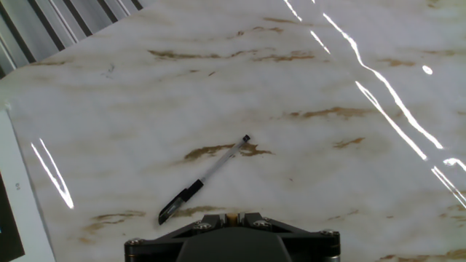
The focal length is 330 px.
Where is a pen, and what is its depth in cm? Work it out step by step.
Position in the image: (188, 192)
Edge pixels: (159, 219), (248, 136)
Size in the image = sqrt((248 - 159)^2 + (219 - 136)^2) = 122 px
Actual size: about 14.7 cm
Depth = focal length * actual size / size in the image = 330 * 14.7 / 122 = 39.8 cm
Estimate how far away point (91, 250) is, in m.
0.36
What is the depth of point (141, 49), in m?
0.45
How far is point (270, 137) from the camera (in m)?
0.43
